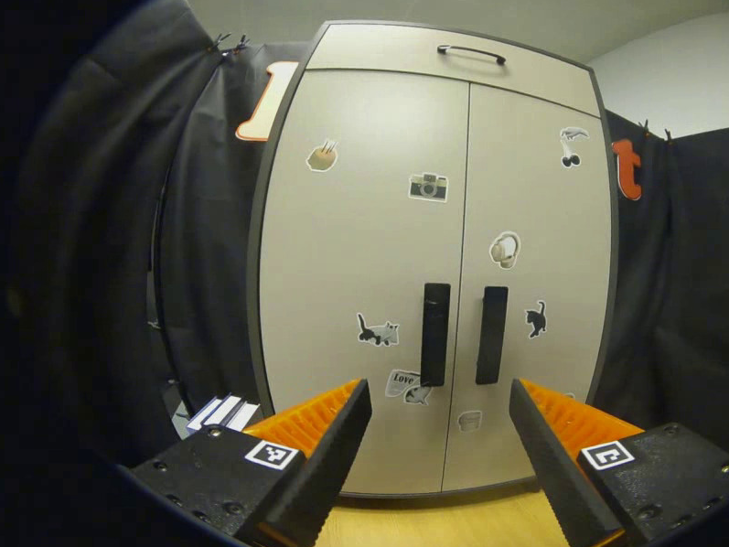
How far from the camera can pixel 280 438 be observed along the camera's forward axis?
95mm

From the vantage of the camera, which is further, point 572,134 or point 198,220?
point 198,220

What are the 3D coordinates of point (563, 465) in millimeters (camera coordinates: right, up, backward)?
(57, -74, -58)

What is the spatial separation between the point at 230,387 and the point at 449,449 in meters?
0.64

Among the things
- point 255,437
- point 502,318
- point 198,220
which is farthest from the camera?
point 198,220

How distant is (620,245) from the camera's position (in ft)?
2.54

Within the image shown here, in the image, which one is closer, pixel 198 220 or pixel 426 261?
pixel 426 261

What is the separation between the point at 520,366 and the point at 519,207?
25.8 centimetres

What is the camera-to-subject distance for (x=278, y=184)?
0.35 m

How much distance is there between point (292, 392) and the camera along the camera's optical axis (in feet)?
1.22

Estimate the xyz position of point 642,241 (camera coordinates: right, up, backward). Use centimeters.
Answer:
(107.8, 13.2, -75.6)

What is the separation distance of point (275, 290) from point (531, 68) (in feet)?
1.85

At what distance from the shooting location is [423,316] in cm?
35.4

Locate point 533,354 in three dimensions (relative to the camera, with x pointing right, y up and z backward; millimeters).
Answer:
(233, -138, -352)

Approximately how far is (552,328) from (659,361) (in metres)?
1.12

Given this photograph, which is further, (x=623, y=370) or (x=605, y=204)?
(x=623, y=370)

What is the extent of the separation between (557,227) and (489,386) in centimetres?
27.8

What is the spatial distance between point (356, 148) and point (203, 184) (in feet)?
1.77

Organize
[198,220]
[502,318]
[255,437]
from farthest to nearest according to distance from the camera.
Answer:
[198,220] → [502,318] → [255,437]

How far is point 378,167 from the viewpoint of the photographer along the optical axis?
0.34 m

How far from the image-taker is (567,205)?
333mm

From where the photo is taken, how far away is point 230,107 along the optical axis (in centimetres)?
64.4

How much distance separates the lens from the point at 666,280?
29.43 inches
